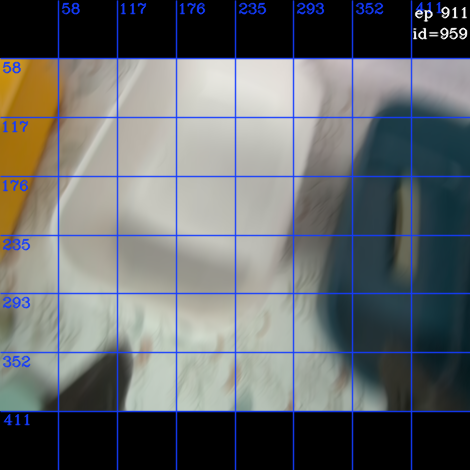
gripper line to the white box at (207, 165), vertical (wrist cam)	Up 0.4 centimetres
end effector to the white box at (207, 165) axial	20.8 centimetres
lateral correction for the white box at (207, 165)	Left
